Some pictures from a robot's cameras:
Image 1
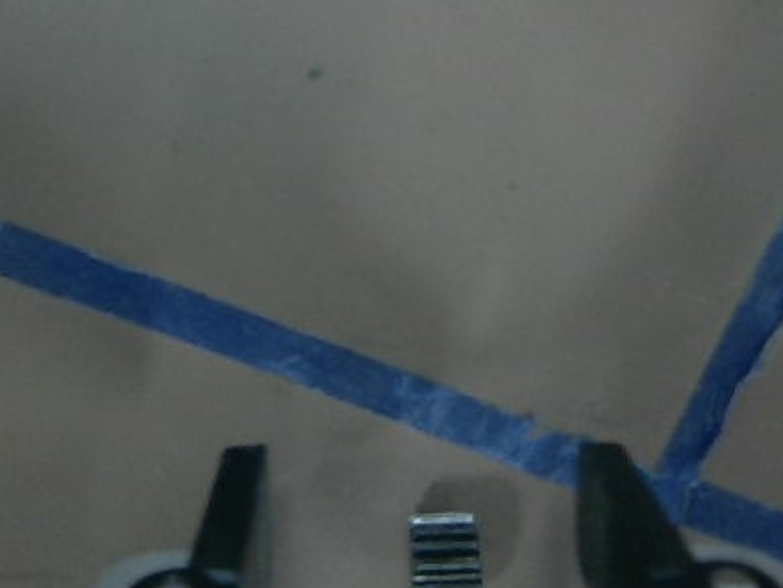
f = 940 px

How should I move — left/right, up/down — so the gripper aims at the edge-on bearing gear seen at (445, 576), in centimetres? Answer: 0.6 centimetres right, 2.5 centimetres down
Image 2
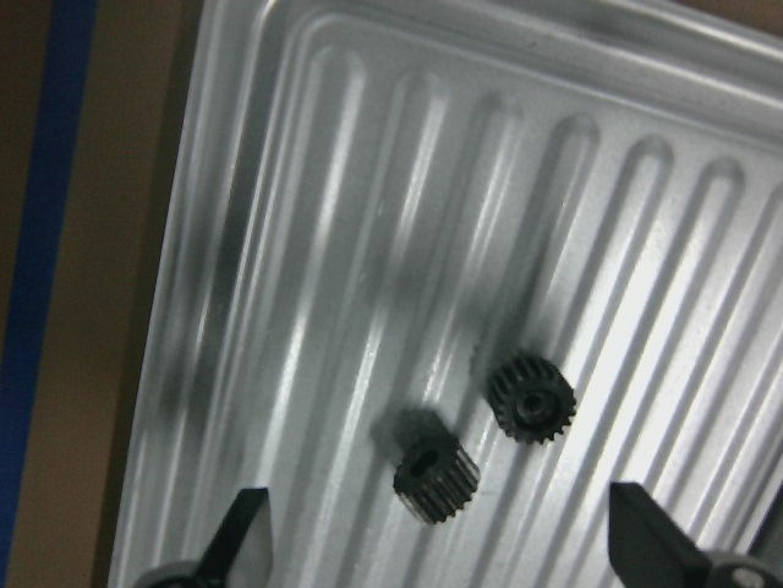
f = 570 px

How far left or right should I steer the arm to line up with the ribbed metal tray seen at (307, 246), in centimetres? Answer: 3.4 centimetres left
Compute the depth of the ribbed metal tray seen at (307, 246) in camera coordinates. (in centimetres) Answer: Approximately 14.7 centimetres
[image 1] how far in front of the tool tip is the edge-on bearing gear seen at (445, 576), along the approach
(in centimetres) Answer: Approximately 1.8 centimetres
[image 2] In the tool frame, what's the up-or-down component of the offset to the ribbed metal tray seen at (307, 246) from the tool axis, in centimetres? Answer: 7.1 centimetres up
